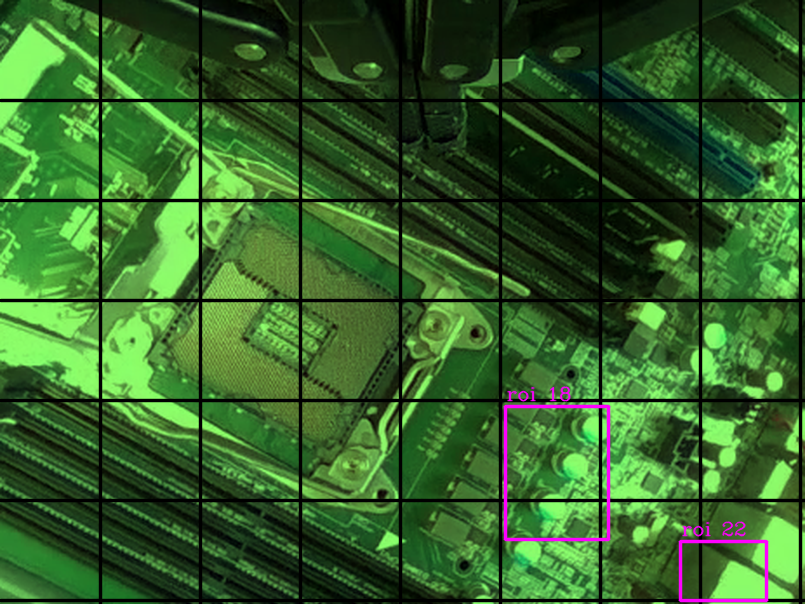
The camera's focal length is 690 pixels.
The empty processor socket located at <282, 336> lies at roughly 0.196 metres from the camera.
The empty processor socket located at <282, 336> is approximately 0.060 metres in width.
